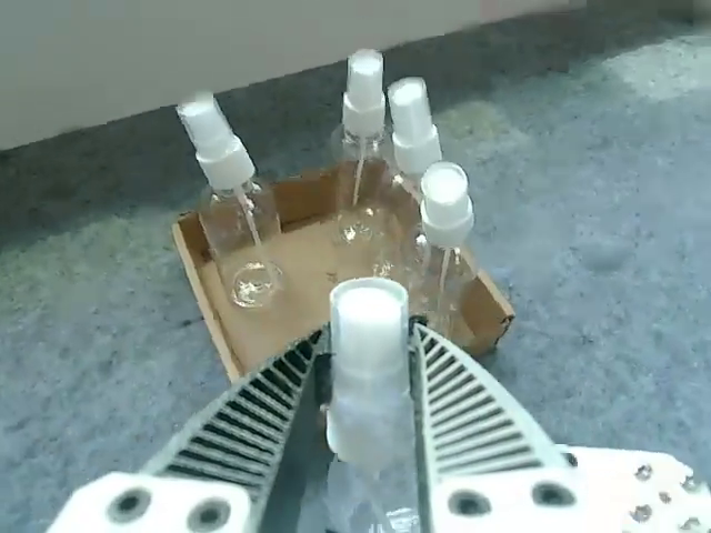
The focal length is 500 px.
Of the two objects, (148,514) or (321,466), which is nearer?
(148,514)

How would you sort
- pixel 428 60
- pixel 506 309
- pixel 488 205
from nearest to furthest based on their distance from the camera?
pixel 506 309 < pixel 488 205 < pixel 428 60

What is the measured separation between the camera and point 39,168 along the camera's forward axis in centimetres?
39.1

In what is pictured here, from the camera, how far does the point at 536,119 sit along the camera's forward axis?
44.3 centimetres

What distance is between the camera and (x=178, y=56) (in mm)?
408

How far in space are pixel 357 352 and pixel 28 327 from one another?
0.915 ft

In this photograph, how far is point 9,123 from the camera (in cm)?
38.9

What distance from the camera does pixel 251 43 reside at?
1.408 feet

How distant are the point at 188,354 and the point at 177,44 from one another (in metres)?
0.252

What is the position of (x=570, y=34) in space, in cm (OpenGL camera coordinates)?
(22.5, 23.9, -52.4)

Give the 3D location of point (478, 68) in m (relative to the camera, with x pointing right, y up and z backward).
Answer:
(0.119, 0.189, -0.485)

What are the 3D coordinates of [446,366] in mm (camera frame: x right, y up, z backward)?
(21, -24, -117)

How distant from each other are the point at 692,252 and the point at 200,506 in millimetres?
392

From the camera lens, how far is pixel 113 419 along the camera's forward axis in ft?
0.928

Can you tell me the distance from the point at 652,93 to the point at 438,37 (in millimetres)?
210

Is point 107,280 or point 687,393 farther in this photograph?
point 107,280

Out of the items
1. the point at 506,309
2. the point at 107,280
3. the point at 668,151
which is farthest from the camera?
the point at 668,151

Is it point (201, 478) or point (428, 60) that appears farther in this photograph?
point (428, 60)

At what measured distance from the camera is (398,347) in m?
0.127

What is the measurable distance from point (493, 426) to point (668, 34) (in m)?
0.601

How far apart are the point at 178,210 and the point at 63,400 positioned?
148 millimetres

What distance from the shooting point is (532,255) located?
0.355 metres

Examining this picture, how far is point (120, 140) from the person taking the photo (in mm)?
411
